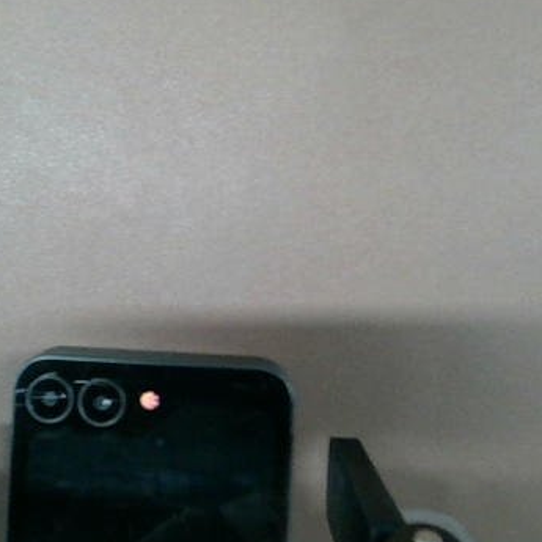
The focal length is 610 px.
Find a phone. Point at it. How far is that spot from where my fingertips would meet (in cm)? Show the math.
Where the fingertips would meet: at (155, 453), depth ~ 16.4 cm
Phone: at (151, 456), depth ~ 15.0 cm
Ahead = object depth - fingertip depth = 15.0 - 16.4 = -1.4 cm
Right of the fingertips ~ 0.0 cm
Down from the fingertips ~ -0.4 cm
Total distance = sqrt(ahead**2 + right**2 + down**2) = sqrt((-1.4)**2 + 0.0**2 + (-0.4)**2) = 1.5 cm
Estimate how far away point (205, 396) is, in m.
0.150
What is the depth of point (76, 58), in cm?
17.2
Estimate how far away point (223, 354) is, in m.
0.165
